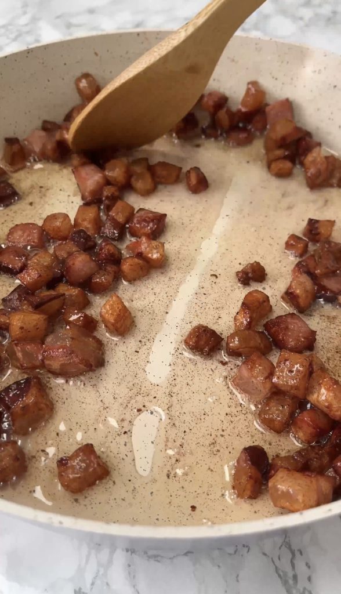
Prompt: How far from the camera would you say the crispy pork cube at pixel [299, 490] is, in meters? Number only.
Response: 0.300

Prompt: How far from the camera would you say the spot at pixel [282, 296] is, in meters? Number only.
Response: 0.383

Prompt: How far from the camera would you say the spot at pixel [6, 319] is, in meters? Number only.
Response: 0.357

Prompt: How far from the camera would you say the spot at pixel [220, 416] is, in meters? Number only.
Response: 0.341

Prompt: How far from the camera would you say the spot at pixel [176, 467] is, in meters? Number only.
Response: 0.326

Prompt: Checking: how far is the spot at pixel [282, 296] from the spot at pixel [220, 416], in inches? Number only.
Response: 2.7

